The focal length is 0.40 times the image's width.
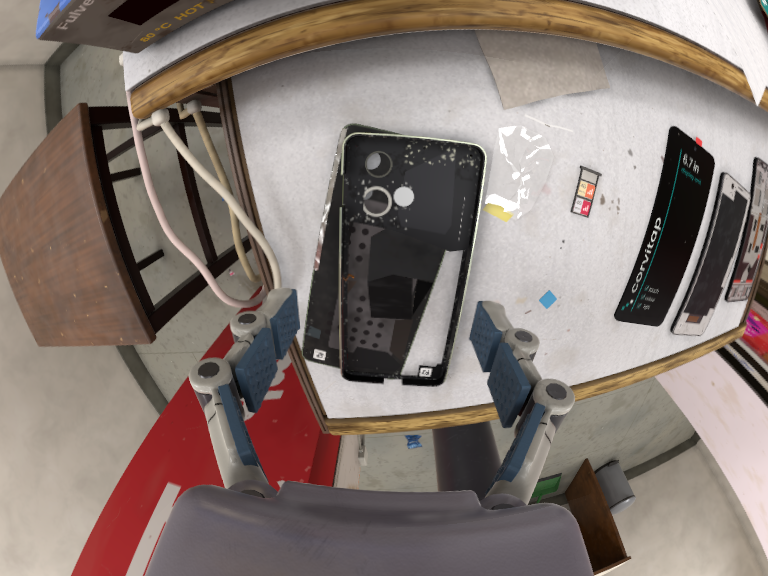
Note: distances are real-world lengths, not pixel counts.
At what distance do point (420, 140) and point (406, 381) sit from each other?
0.162 metres

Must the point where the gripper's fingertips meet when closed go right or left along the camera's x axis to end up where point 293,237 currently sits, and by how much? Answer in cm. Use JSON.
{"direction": "left", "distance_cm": 5.6}

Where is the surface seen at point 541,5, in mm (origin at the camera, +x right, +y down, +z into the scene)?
(68, -122, 78)

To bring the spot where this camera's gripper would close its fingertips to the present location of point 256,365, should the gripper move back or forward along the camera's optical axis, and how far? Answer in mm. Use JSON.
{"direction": "back", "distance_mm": 42}

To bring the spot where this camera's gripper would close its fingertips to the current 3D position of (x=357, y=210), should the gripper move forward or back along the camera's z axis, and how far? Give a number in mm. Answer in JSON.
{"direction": "forward", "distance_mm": 28}

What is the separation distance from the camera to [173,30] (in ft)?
0.258

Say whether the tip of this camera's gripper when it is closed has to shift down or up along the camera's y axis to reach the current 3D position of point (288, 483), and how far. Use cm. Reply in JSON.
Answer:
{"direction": "down", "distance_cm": 2.0}

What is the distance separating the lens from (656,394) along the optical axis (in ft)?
4.082

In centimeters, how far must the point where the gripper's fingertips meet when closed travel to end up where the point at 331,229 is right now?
6.9

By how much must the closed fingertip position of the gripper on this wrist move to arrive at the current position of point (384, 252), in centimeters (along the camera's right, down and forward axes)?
(0.0, -3.8, 3.9)

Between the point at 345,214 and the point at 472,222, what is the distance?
2.86 inches

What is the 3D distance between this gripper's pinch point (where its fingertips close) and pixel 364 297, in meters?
0.056

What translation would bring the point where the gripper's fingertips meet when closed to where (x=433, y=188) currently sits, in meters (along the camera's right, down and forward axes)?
(0.026, -0.072, 0.021)

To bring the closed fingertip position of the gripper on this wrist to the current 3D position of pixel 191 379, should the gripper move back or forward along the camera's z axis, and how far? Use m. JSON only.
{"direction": "back", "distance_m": 0.059}

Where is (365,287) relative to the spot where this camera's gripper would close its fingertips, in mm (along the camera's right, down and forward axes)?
(-12, -17, 50)

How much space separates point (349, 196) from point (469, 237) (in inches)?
2.87

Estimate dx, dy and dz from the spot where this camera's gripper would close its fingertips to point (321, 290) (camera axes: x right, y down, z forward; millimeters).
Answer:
(-40, -15, 52)

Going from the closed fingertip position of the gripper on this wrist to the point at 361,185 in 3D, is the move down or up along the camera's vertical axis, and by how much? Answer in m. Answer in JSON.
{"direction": "up", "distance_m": 0.073}

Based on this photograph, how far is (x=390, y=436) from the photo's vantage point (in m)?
1.331

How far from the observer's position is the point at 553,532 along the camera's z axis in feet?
0.112
